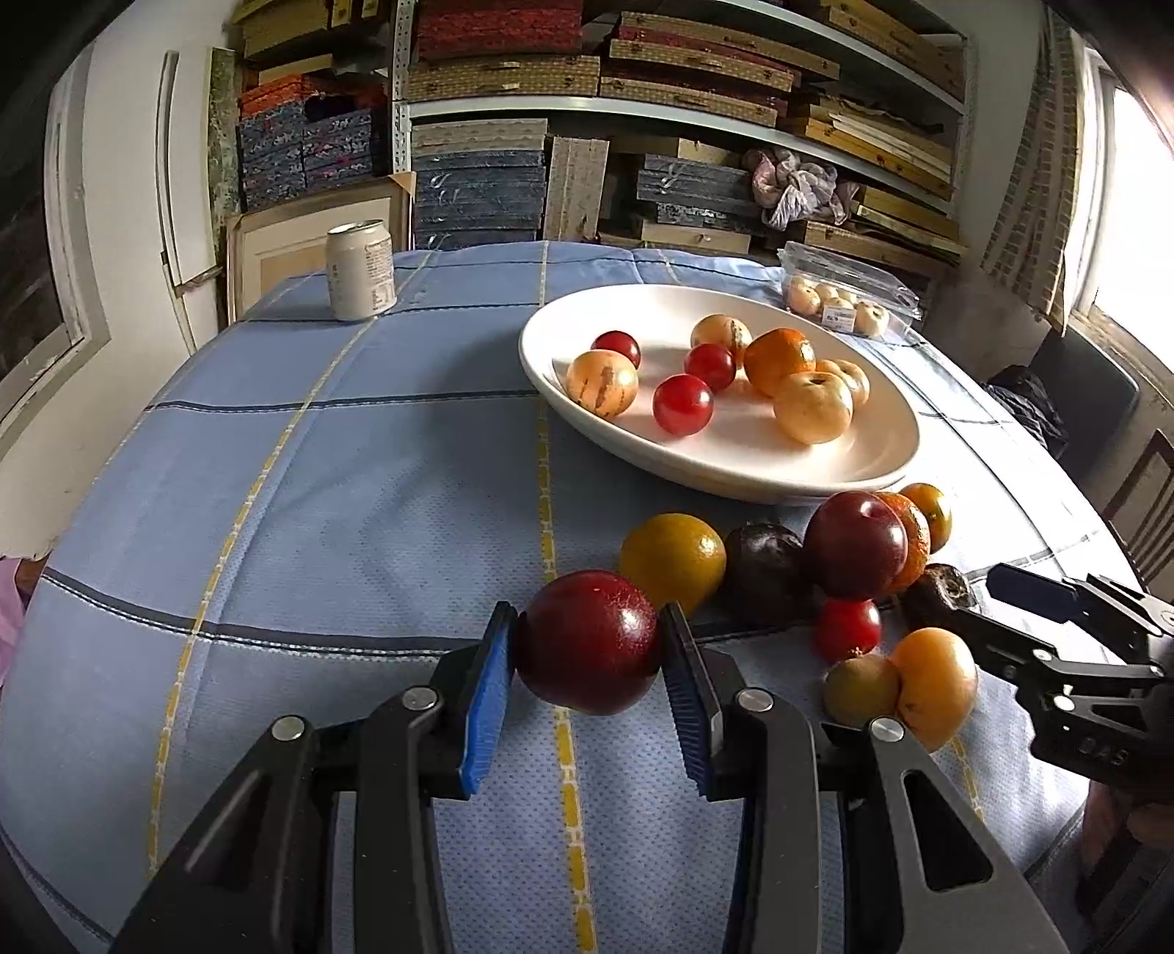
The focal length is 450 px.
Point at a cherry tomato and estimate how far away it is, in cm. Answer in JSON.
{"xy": [682, 402], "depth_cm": 21.6}
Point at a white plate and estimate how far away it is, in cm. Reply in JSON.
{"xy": [866, 455], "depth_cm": 23.2}
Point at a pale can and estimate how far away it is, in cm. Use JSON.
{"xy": [360, 276], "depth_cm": 32.3}
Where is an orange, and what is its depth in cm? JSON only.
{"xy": [780, 352], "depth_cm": 24.4}
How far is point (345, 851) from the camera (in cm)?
8.9
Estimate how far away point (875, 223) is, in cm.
101.5
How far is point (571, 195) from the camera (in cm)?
111.7
